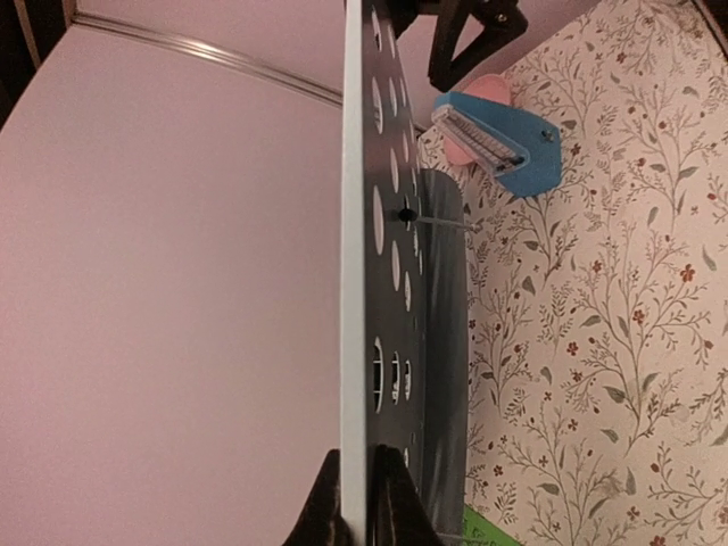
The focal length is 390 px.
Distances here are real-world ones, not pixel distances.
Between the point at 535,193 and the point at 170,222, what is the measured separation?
648mm

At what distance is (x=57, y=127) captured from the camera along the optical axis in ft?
1.958

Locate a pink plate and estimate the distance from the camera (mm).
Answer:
[493, 89], 674 mm

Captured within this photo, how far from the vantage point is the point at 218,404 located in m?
0.657

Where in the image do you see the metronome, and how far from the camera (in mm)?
[501,142], 482 mm

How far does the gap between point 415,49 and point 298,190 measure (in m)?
0.394

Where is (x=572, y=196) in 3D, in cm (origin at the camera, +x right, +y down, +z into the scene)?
(29.2, -9.8, 47.3)

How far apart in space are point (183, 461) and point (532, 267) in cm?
67.7

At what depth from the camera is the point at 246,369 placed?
2.279ft

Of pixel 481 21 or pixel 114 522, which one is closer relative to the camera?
pixel 481 21

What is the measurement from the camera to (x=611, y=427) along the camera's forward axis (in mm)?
339

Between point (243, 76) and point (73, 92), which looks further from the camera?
point (243, 76)

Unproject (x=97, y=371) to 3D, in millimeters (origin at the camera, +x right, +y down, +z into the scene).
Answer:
(-471, 186, 569)

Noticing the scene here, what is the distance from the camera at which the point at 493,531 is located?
426 millimetres

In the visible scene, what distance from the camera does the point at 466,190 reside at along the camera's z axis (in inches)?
27.68

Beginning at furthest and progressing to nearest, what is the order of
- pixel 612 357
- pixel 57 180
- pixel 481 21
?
pixel 57 180
pixel 612 357
pixel 481 21

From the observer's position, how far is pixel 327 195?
0.844 meters

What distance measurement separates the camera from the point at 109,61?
26.38 inches

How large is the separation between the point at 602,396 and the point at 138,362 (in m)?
0.717
